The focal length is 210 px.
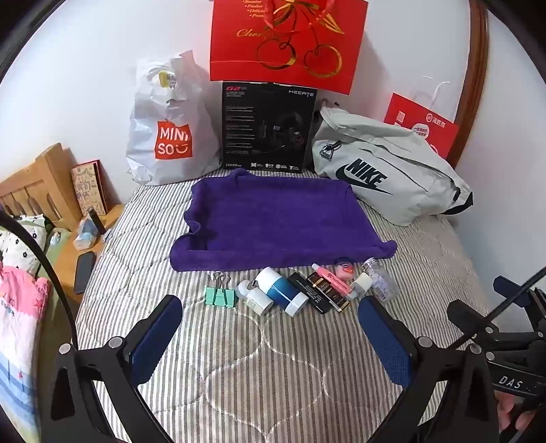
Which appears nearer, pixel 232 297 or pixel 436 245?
pixel 232 297

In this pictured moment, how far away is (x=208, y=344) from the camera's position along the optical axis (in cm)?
23.3

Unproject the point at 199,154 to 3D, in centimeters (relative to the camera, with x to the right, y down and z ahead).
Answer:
(-16.4, -15.3, 43.9)

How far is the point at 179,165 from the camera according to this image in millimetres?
429

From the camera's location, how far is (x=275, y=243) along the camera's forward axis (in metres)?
0.365

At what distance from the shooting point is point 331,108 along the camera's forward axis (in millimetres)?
451

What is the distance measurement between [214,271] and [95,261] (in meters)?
0.479

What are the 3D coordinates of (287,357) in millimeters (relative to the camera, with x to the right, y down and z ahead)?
(20, 175, 231)

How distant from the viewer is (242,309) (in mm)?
279

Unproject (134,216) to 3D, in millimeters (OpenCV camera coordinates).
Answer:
(-302, -15, 391)

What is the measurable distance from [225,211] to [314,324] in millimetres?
267

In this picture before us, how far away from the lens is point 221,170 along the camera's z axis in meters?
0.532

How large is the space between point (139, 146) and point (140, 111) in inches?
3.37

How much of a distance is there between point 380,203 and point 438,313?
0.904 feet

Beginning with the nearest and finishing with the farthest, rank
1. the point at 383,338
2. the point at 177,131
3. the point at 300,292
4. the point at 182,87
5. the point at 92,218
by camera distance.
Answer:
the point at 383,338 < the point at 300,292 < the point at 182,87 < the point at 177,131 < the point at 92,218

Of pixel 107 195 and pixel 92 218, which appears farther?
pixel 107 195

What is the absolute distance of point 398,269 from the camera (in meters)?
0.352

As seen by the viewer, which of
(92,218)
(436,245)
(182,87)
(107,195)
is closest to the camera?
(182,87)

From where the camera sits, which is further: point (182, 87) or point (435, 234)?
point (435, 234)

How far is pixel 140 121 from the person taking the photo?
14.09 inches

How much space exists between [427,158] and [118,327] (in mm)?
648

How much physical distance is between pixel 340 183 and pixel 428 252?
26.9 cm

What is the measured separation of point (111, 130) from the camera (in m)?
0.485
